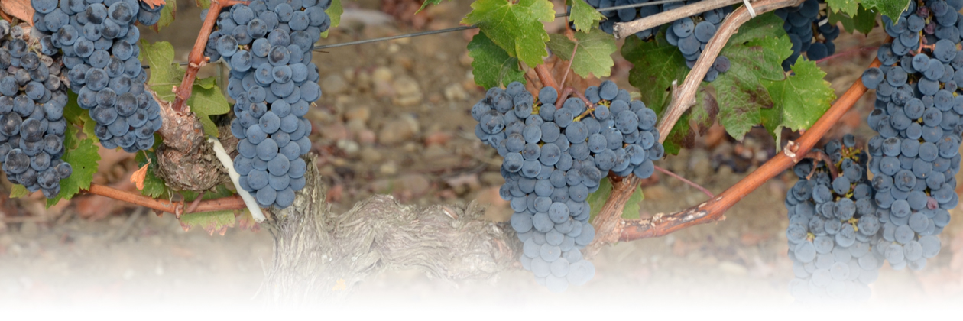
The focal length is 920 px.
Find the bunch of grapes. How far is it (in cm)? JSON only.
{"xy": [563, 166], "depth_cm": 69.5}
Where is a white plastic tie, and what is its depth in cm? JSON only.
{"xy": [236, 179], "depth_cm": 72.8}
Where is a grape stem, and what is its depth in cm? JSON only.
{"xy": [732, 192], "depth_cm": 78.4}
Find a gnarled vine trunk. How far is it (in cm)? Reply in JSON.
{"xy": [378, 244], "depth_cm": 79.9}
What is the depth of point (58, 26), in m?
0.62
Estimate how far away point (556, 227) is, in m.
0.72
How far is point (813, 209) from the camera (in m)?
0.82
